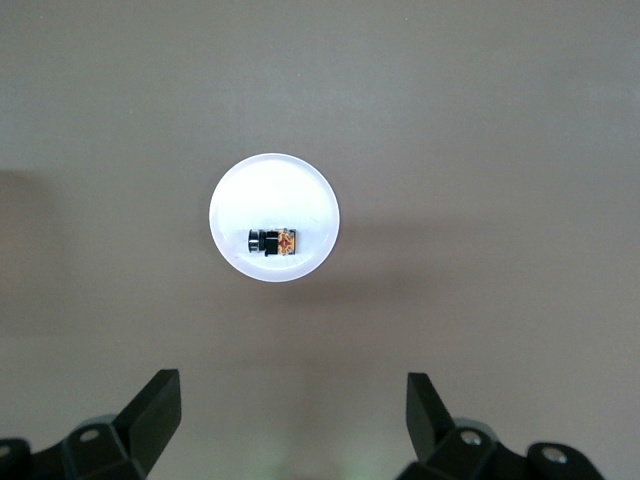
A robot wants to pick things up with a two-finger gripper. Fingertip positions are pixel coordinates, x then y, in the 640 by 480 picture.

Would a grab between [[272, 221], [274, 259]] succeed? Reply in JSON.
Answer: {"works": true}

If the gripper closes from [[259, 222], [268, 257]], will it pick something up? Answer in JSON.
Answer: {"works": true}

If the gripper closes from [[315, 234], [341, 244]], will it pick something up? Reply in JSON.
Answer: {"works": true}

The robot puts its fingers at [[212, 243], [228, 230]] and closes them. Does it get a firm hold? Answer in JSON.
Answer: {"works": true}

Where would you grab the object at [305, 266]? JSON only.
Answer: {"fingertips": [[308, 226], [354, 220]]}

